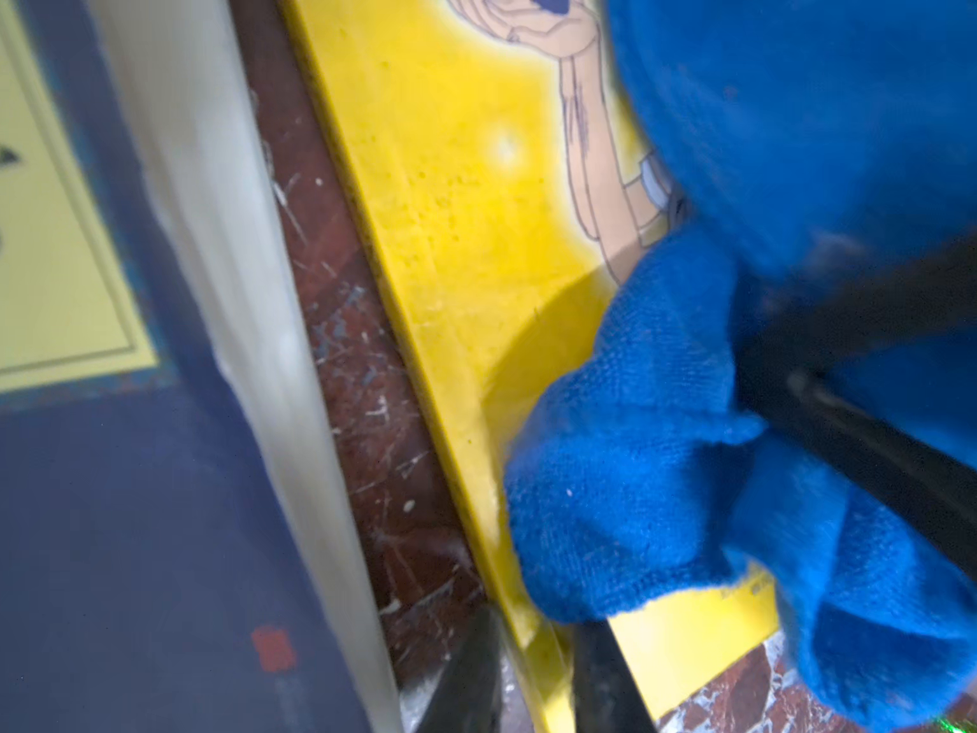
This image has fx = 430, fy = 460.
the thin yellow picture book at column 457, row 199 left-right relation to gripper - left
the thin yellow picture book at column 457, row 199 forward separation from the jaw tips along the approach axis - 0.9 in
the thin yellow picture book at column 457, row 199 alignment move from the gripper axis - left: 0.6 in, up: 3.1 in
